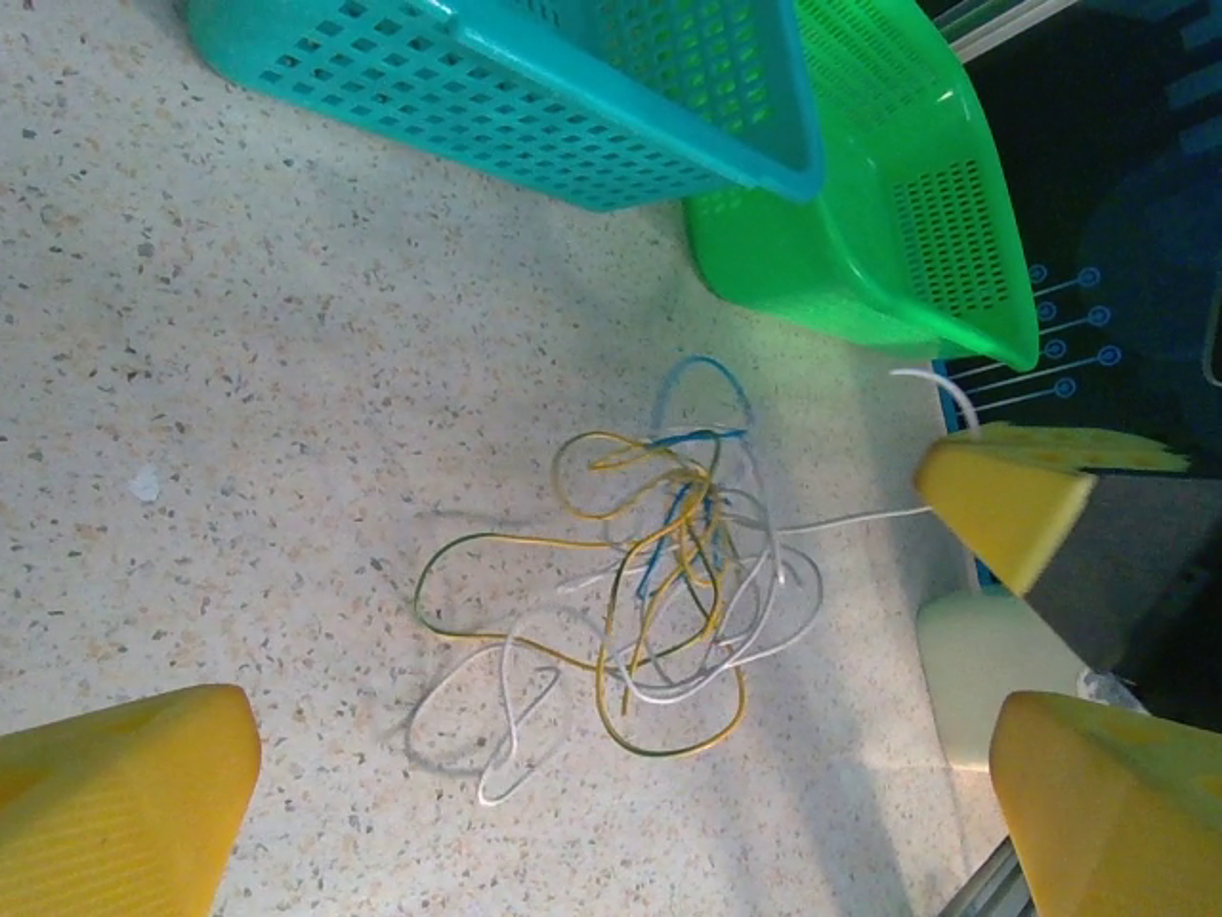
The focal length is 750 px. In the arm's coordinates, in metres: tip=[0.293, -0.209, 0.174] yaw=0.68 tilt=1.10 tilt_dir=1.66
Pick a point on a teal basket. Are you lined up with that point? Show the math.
Teal basket: pixel (600, 104)
Where the gripper would land, going straight down: (179, 727)
Error right in the picture ≈ 0.047 m
Error up in the picture ≈ 0.176 m
Picture right, in the arm's axes = (cos(yaw), sin(yaw)) = (cos(0.68), sin(0.68)) = (0.778, 0.629)
Picture up, in the arm's axes = (-sin(yaw), cos(yaw)) = (-0.629, 0.778)
Move = error right × picture right + error up × picture up = 0.047 × (0.778, 0.629) + 0.176 × (-0.629, 0.778) = (-0.074, 0.166) m
New position = tip + move = (0.293, -0.209) + (-0.074, 0.166) = (0.219, -0.043) m
Distance to move = √((-0.074)² + 0.166²) = 0.182 m
Lined up (within 0.02 m)? 0.182 ≥ 0.02, so no
